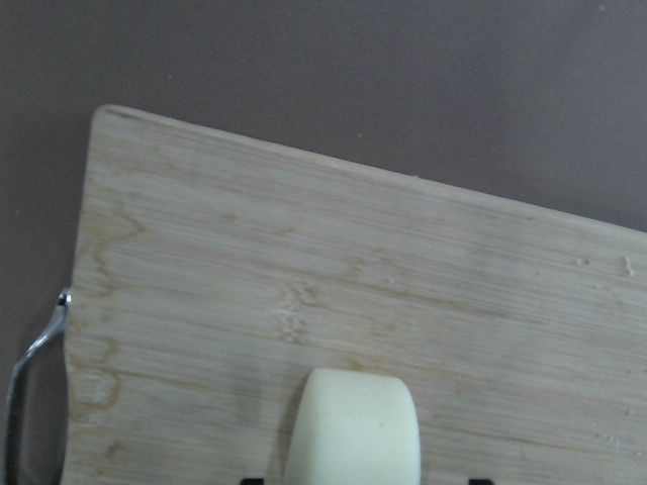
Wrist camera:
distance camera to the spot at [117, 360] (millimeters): 153
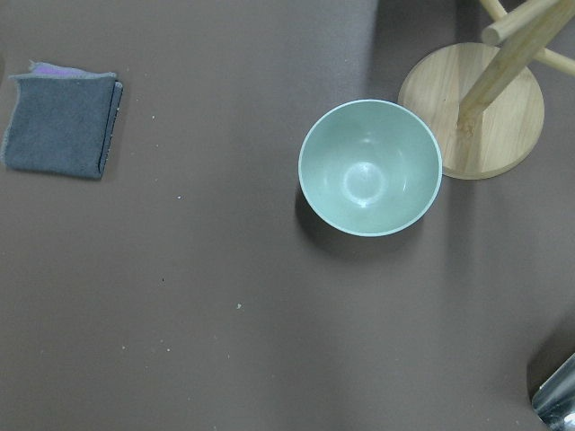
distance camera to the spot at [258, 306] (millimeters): 439
